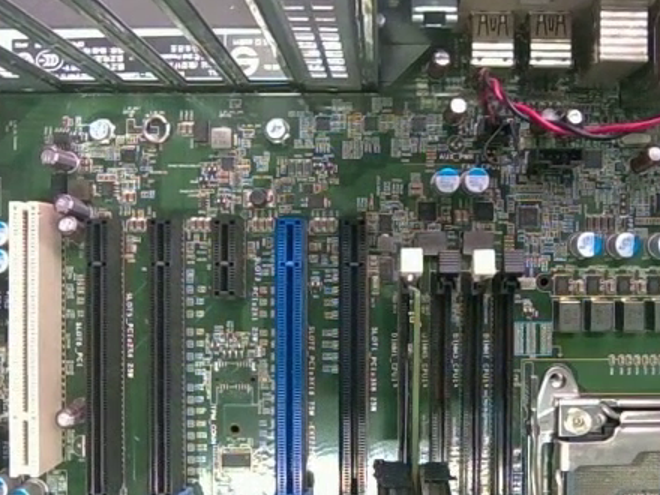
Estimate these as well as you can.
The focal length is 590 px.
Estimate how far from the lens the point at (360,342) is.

Approximately 19.4 centimeters

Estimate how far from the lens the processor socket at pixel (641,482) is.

Approximately 18.3 centimeters

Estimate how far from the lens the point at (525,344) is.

Approximately 19.0 centimeters

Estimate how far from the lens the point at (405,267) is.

Approximately 17.6 centimeters

